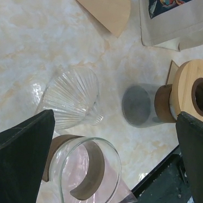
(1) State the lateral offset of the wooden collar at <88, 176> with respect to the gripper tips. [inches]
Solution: 1.2 in to the left
